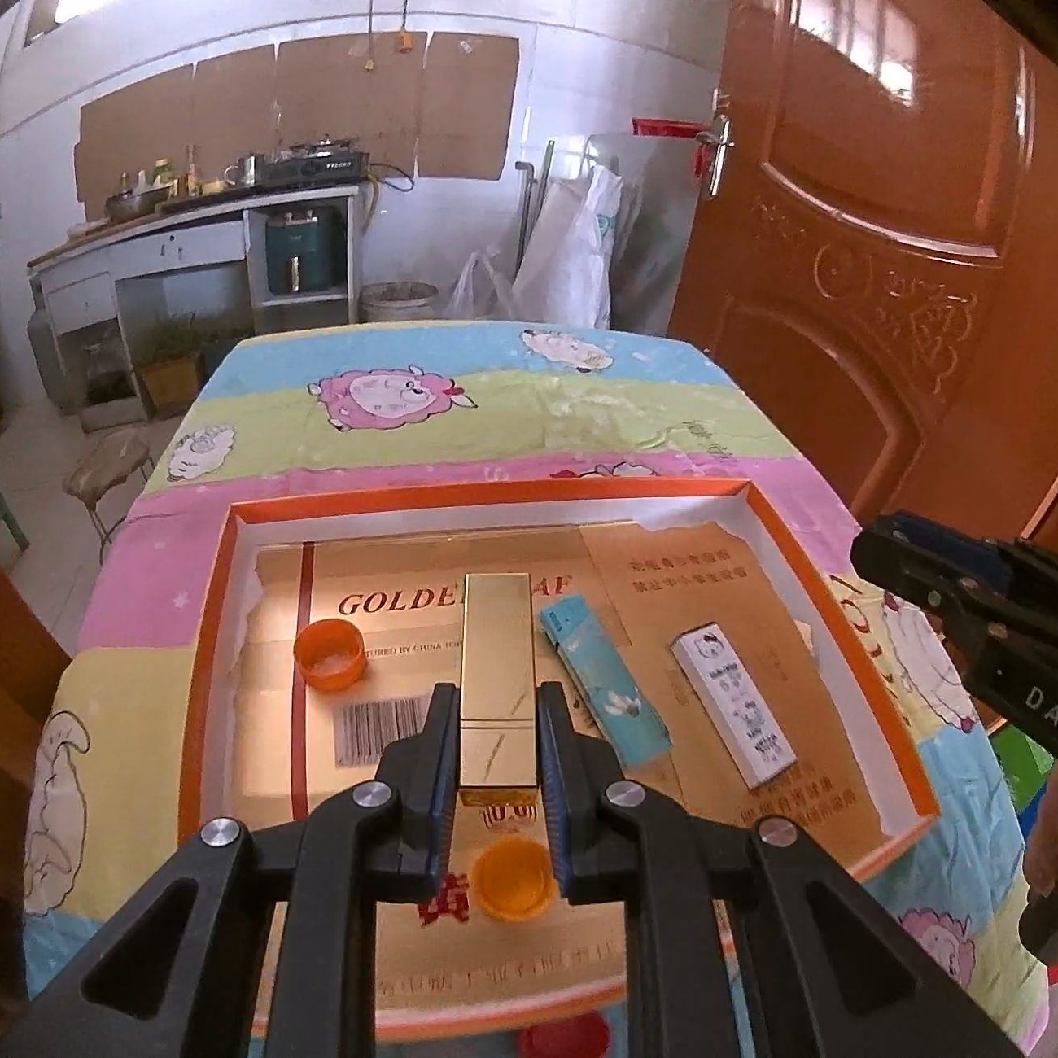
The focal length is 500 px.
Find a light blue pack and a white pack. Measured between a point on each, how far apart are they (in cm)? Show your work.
Light blue pack: pixel (604, 692), depth ~ 19.4 cm
White pack: pixel (734, 704), depth ~ 19.4 cm
Difference in the image plane ~ 6.0 cm
Depth difference = 19.4 - 19.4 = 0.0 cm
Distance = sqrt(difference in the image plane**2 + depth difference**2) = sqrt(6.0**2 + 0.0**2) = 6.0 cm
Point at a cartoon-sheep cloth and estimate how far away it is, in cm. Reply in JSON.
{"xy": [465, 406], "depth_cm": 36.8}
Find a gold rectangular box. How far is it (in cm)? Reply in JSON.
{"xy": [496, 675], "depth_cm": 11.6}
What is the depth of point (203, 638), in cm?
17.6
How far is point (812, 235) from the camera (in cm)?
51.9
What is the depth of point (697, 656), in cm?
20.9
